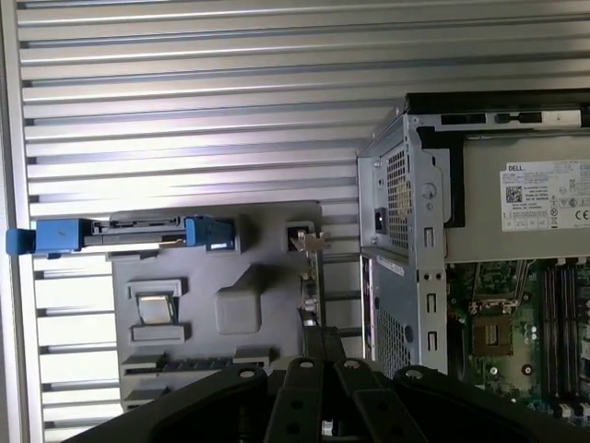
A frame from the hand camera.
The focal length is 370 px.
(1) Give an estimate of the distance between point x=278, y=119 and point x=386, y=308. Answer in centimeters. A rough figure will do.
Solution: 22
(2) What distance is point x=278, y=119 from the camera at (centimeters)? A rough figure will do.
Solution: 38
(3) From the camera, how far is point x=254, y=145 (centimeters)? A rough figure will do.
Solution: 38
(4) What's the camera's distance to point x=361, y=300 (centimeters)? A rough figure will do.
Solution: 37
